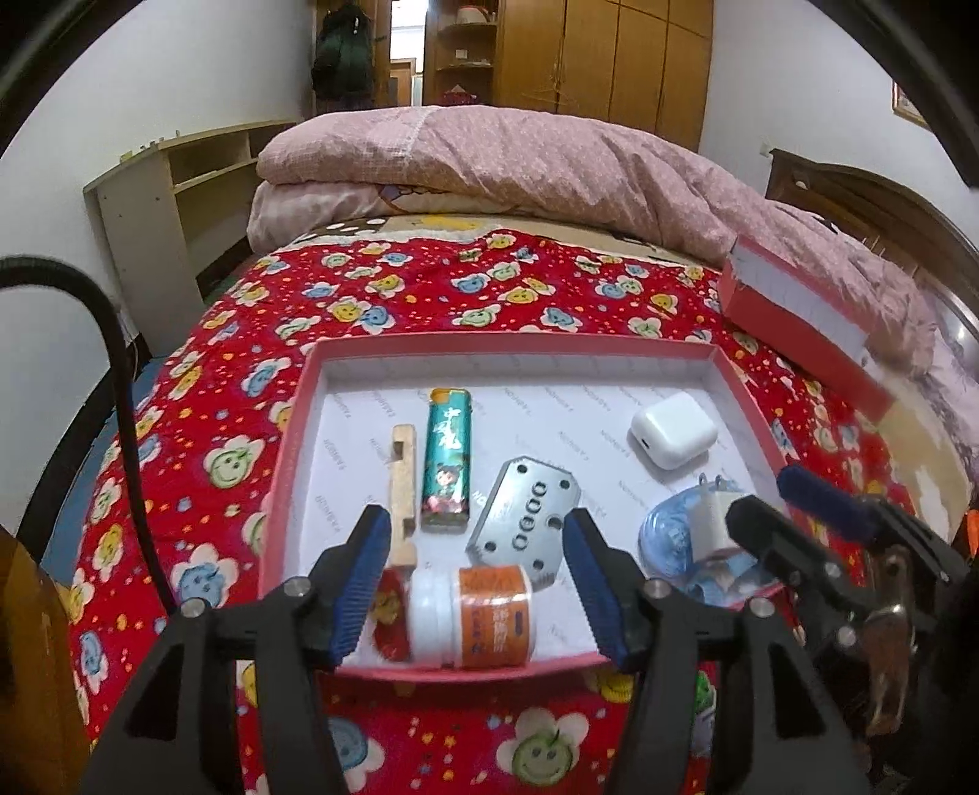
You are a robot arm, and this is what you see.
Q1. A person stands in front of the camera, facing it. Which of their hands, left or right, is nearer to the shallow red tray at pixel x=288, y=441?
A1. right

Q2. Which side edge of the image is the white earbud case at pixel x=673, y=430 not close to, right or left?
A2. left

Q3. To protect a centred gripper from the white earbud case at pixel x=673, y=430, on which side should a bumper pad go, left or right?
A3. right

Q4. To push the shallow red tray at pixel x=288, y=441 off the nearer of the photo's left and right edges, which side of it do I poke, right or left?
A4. right

